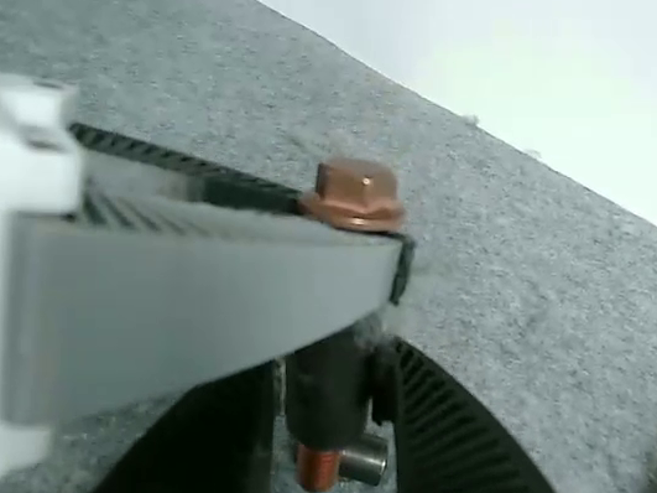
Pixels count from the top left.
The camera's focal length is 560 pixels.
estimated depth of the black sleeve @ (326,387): 11.9 centimeters.
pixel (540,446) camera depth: 23.8 centimeters.
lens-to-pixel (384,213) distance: 10.4 centimeters.
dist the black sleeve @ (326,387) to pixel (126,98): 33.5 centimeters.
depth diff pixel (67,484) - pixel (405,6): -28.5 centimeters.
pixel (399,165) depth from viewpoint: 40.3 centimeters.
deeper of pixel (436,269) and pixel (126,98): Pixel (126,98).
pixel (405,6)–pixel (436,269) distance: 27.1 centimeters.
